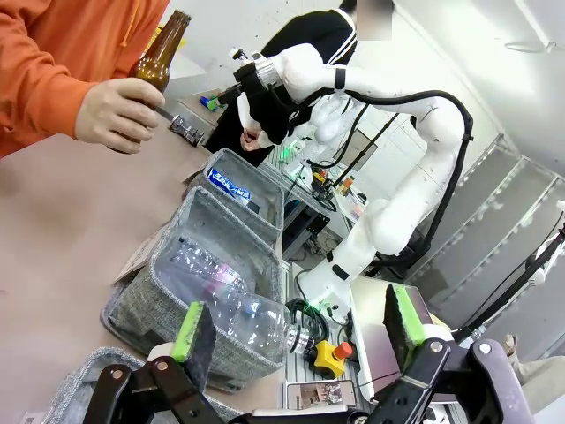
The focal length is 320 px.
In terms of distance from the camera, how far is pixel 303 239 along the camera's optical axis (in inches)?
82.65

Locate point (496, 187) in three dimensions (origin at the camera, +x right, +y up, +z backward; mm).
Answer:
(2298, 318, -2922)

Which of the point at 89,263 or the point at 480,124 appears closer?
the point at 89,263

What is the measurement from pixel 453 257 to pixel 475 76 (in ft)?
6.180

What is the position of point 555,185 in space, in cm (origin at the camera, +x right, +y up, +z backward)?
(265.1, 30.5, -229.9)

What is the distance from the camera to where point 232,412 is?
29.9 centimetres

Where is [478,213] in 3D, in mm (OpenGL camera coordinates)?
(2090, 41, -2996)

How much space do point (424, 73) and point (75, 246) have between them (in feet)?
10.962

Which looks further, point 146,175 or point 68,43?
point 146,175

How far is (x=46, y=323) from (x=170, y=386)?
324 mm

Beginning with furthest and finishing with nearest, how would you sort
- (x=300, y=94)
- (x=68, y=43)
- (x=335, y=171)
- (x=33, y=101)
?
(x=335, y=171) → (x=300, y=94) → (x=68, y=43) → (x=33, y=101)

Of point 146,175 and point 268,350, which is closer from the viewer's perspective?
point 268,350

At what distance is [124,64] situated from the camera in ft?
2.164

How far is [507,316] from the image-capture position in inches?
81.95

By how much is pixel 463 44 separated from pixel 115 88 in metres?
3.009

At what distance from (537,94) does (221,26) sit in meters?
2.877

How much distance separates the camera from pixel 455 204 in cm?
332.8

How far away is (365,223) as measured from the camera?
903 millimetres

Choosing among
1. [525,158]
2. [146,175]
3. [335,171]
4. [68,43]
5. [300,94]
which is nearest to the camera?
[68,43]

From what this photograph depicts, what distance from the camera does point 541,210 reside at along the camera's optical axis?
7.661 ft

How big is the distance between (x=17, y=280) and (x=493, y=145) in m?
4.058

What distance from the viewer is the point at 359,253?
0.900 m

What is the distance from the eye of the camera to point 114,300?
37.8 centimetres
